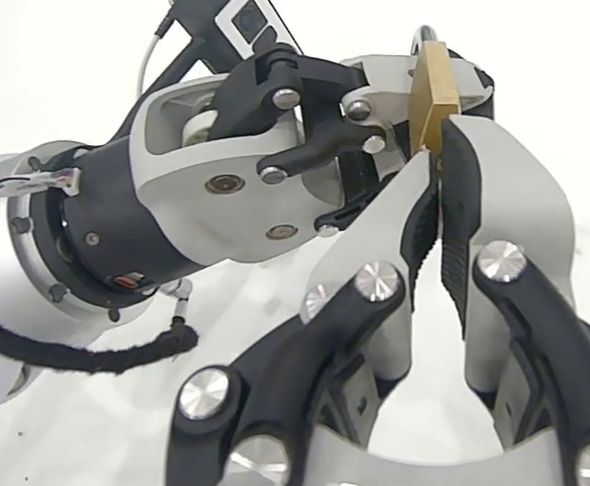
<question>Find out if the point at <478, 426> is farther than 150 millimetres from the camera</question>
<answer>yep</answer>
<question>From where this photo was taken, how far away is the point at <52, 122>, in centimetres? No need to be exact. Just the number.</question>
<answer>44</answer>
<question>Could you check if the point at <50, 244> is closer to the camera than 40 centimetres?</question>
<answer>yep</answer>
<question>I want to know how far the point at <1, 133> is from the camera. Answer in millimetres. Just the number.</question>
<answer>460</answer>
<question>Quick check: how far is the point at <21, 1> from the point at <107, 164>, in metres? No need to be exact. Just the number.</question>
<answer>0.42</answer>
